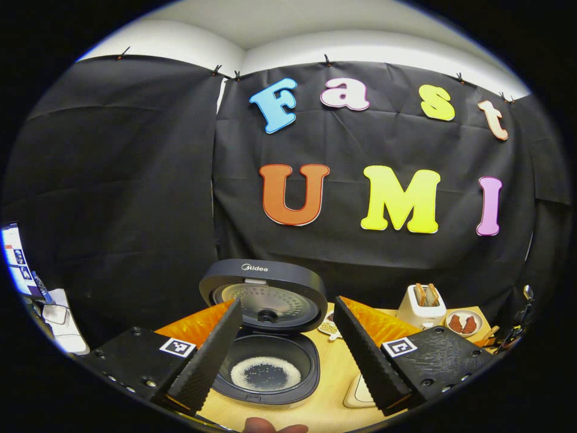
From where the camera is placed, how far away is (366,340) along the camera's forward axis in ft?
0.25

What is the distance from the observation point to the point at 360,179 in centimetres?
76.4

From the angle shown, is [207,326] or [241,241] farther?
[241,241]

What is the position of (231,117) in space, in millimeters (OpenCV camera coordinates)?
(-324, -633, 916)

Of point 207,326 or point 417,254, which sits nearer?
point 207,326

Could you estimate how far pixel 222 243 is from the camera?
1020 millimetres

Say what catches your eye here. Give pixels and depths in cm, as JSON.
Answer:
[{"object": "dark rice cooker", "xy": [265, 337], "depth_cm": 33.3}]

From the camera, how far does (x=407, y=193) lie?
70.8cm

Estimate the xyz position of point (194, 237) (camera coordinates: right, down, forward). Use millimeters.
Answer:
(-476, 121, 882)

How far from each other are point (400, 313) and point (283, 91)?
124.0cm

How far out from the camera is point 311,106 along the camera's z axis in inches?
31.57

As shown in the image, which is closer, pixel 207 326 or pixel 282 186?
pixel 207 326

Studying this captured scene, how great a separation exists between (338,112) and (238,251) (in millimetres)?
955

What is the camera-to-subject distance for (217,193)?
38.02 inches

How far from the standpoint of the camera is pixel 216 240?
1005 millimetres

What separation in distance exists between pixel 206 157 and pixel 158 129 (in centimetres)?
32.4

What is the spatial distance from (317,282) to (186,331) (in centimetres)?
21.1

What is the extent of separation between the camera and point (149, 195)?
0.68 meters
